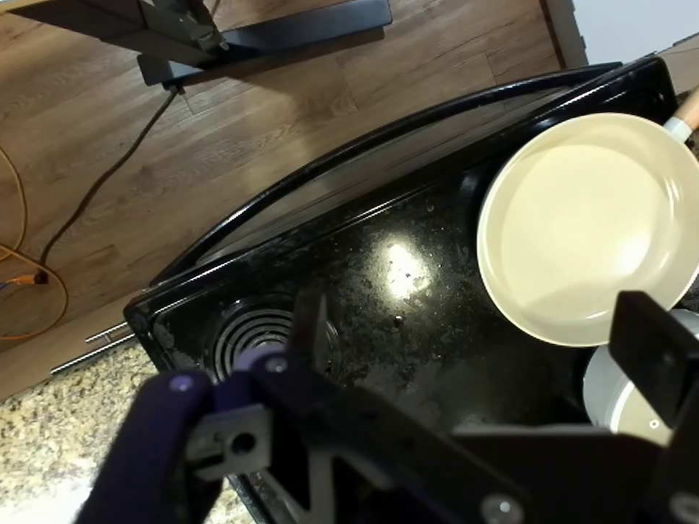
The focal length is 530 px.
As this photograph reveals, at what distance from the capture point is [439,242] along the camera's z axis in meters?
0.689

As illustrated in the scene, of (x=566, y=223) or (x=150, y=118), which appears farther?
(x=150, y=118)

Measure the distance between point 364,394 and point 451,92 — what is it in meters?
1.471

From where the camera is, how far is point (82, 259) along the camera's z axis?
1.562m

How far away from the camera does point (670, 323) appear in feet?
0.432

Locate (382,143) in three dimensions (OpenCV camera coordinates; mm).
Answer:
(44, -157, 701)

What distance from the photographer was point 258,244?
683 mm

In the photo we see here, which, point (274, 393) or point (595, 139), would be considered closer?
point (274, 393)

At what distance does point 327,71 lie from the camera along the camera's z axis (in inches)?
56.55

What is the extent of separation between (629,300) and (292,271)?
56.6 cm

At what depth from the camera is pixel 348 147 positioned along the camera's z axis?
69.8 cm

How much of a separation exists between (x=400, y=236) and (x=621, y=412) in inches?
13.90

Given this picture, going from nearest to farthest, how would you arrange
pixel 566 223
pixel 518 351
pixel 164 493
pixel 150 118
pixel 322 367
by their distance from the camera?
pixel 164 493
pixel 322 367
pixel 566 223
pixel 518 351
pixel 150 118

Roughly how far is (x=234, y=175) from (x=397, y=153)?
892 millimetres

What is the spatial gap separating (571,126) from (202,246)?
47.2 cm

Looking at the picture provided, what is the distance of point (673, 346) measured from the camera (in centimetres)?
12.6

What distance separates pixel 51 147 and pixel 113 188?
18.5cm

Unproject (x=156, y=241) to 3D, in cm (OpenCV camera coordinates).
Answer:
(-55.0, -5.7, 155.1)

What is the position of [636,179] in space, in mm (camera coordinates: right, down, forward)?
(358, -103, 653)

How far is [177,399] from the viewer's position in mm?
102

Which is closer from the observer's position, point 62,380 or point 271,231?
point 271,231

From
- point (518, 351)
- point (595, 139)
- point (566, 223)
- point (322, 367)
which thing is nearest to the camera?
point (322, 367)

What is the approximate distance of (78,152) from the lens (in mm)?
1484
